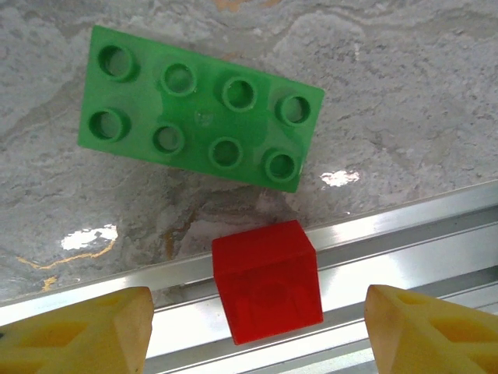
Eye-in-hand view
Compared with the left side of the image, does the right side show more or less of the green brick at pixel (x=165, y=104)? less
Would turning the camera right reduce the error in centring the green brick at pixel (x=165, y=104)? no
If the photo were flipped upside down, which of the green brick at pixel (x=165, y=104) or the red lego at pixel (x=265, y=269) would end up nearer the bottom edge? the green brick
